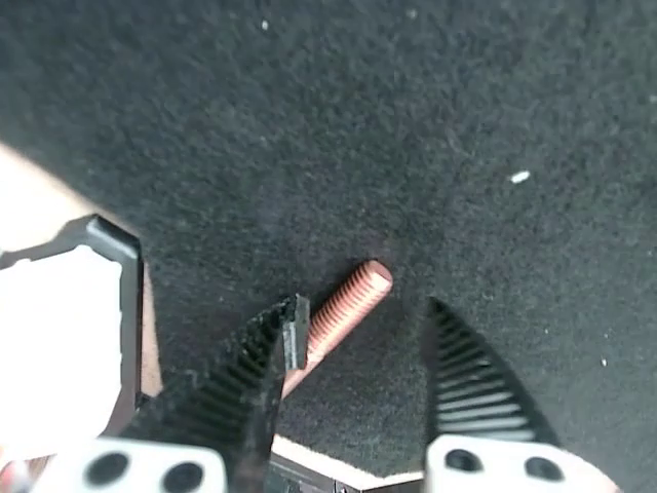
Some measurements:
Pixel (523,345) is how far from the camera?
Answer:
Roughly 0.157 m.
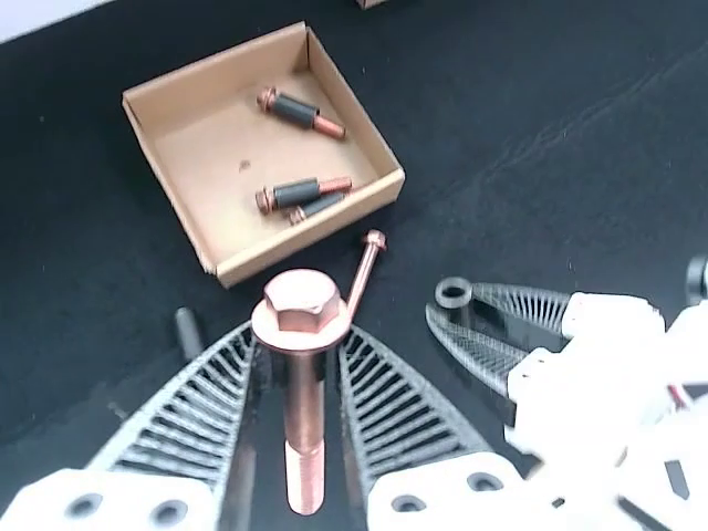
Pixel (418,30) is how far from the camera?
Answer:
Roughly 0.501 m.
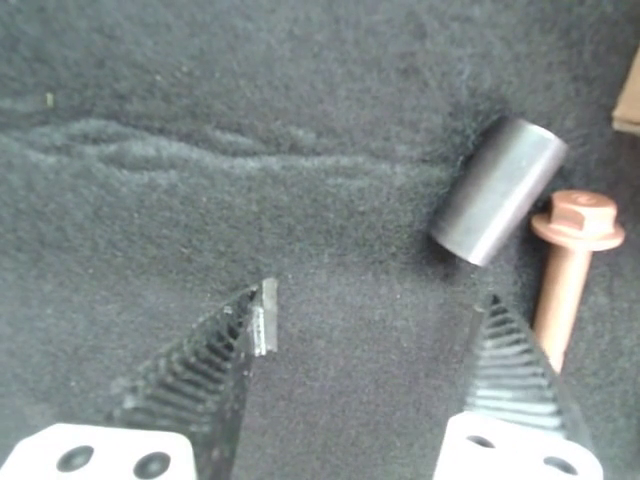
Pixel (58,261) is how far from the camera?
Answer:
Roughly 0.131 m.
